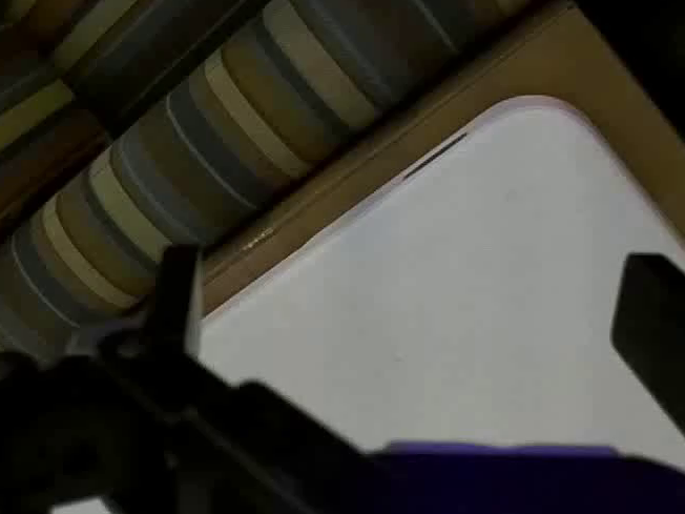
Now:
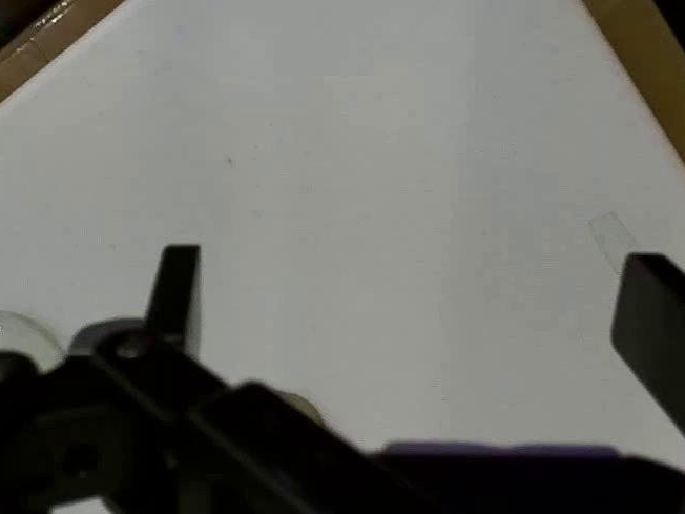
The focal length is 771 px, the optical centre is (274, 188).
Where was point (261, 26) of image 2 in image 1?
[419, 263]
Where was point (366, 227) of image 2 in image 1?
[504, 409]
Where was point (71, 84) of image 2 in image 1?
[272, 299]
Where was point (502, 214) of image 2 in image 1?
[619, 404]
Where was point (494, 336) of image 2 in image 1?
hidden
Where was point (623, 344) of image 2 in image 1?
on the gripper
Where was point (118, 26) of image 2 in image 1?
[308, 260]
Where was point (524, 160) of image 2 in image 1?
hidden
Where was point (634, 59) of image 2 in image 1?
out of view
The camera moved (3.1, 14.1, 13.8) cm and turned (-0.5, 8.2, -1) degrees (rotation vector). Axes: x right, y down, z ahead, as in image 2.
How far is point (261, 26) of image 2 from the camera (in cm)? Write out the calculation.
Match in image 1: (419, 263)
Lens distortion: small
Corrected for the turn = (419, 263) rotated by (0.5, -8.2, 1) degrees = (306, 257)
Parallax in y = 257 - 26 = 231 px
Pixels from centre = 257 - 188 = 69 px
Depth = (focal length × move down - pixels from centre × move ahead) / parallax = (771 × 14.1 - 69 × 13.8) / 231 = (10871.1 - 952.2) / 231 = 9918.9 / 231 = 42.9 cm
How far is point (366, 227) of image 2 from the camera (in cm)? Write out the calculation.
Match in image 1: (504, 409)
Lens distortion: small
Corrected for the turn = (504, 409) rotated by (0.5, -8.2, 1) degrees = (384, 398)
Parallax in y = 398 - 227 = 171 px
Pixels from centre = 398 - 188 = 210 px
Depth = (focal length × move down - pixels from centre × move ahead) / parallax = (771 × 14.1 - 210 × 13.8) / 171 = (10871.1 - 2898) / 171 = 7973.1 / 171 = 46.6 cm
